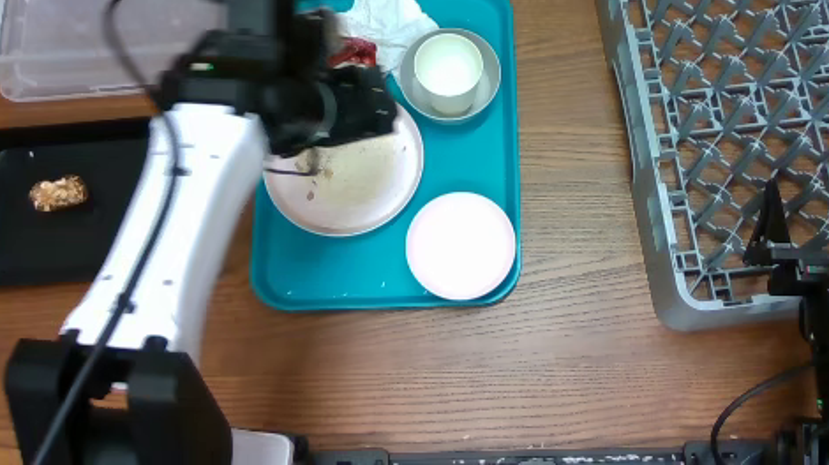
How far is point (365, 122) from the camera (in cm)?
71.5
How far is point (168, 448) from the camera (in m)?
0.41
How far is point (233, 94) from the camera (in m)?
0.54
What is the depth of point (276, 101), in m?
0.56
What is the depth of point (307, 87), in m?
0.68
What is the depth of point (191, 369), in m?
0.42
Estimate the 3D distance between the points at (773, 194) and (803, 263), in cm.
7.3
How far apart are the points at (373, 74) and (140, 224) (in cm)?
31.1
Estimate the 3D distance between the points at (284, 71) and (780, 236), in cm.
43.5
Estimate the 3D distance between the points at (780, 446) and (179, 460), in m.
0.51
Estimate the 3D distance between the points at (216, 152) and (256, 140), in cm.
3.4
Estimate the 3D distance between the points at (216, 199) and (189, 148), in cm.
4.1
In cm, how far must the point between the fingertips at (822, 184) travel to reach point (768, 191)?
5.4
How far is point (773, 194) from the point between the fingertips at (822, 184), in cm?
5.6
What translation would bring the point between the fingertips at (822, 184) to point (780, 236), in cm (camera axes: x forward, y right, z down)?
-5.3, -5.8, 4.3
